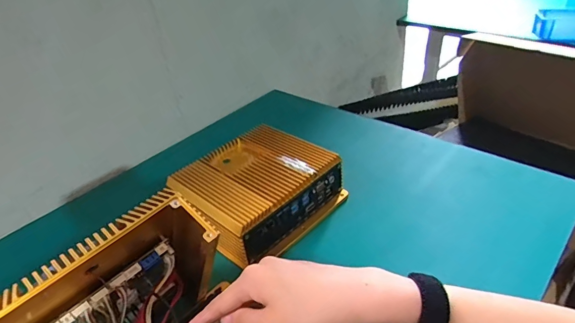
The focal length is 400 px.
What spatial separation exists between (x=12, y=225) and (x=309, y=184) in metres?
0.432

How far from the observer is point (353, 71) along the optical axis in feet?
3.586

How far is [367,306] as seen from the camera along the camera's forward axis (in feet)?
0.911

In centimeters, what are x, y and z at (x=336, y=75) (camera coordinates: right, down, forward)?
(13.2, -23.1, 106.5)

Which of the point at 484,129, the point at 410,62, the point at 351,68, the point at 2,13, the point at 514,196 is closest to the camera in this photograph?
the point at 2,13

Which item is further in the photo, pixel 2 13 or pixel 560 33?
pixel 560 33

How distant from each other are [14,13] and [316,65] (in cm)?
67.1

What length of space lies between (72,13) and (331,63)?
0.641 meters

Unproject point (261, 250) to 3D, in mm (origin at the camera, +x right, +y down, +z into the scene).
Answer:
(-31, 107, 474)

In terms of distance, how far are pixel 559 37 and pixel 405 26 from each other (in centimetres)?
40.5

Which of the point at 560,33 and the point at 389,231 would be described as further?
the point at 560,33

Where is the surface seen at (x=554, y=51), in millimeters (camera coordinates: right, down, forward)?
(521, -214, 775)

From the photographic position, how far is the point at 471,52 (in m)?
0.905

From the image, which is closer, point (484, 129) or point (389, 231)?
point (389, 231)

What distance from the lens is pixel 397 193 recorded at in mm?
692

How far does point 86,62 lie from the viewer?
0.579 meters

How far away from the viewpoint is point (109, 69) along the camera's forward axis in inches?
23.87

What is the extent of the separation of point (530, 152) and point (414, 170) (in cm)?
48.6

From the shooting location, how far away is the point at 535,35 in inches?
42.72

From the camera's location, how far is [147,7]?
624mm

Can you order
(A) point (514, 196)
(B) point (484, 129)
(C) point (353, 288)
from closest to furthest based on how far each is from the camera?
(C) point (353, 288) → (A) point (514, 196) → (B) point (484, 129)

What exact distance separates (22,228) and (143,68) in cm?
30.1

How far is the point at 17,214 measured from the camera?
22.42 inches
